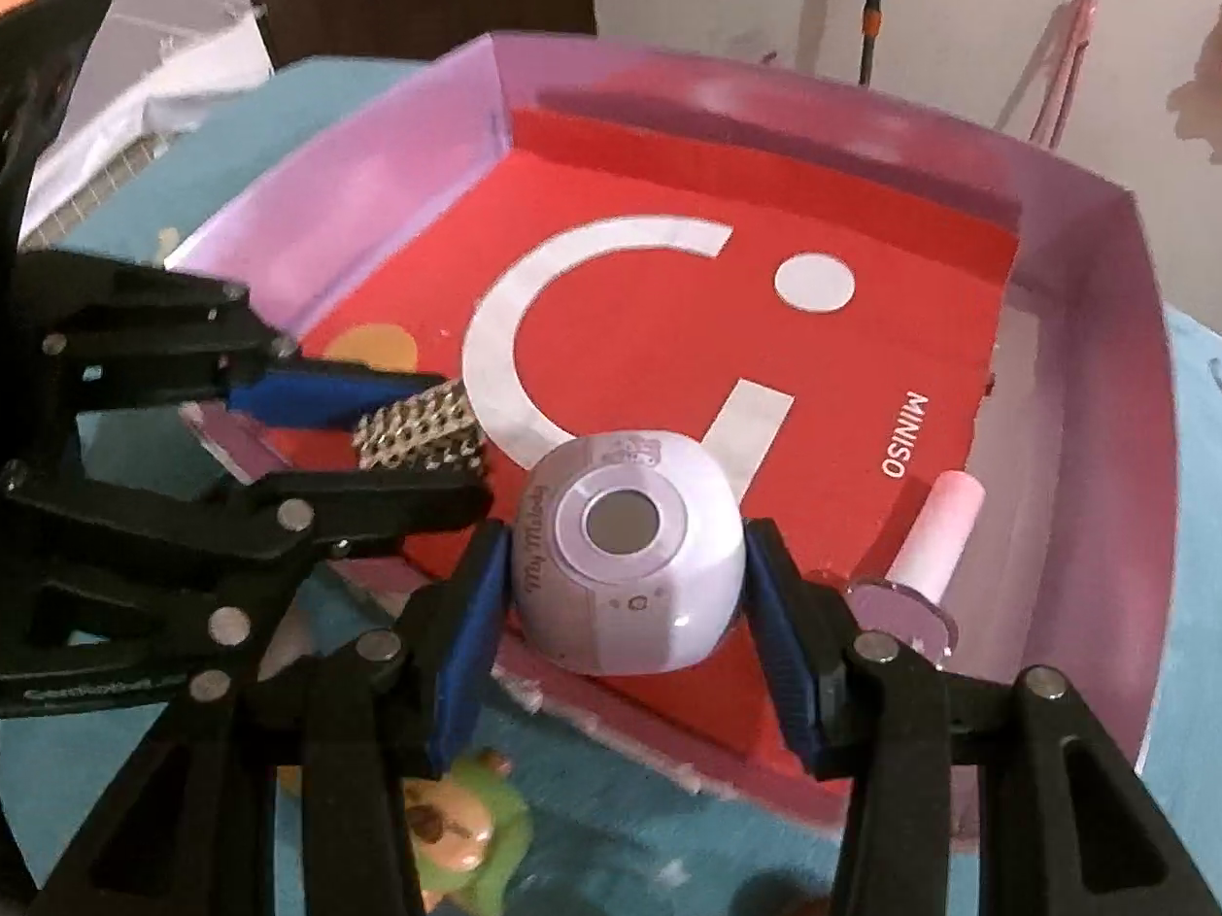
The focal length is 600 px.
> Would you say the rounded lilac gadget at (628, 564) is narrower than 10 cm? Return a boolean.
True
> Relative position in the image: is the rounded lilac gadget at (628, 564) right or left of the lilac-walled box at (1100, 390)?
left
> Look at the lilac-walled box at (1100, 390). Is the rounded lilac gadget at (628, 564) closer to the camera than that, or farther?
closer
> Does the lilac-walled box at (1100, 390) lie closer to the camera than the green figurine at (468, 836), or farther from it?
farther
> Measured against the lilac-walled box at (1100, 390), does the green figurine at (468, 836) sit left or right in the frame?
left
> When the rounded lilac gadget at (628, 564) is moved to the green figurine at (468, 836), is the motion up or down in the image?
down
> In this photo, which way must the lilac-walled box at (1100, 390) travel vertically to reach the rounded lilac gadget at (628, 564): up or down?
down
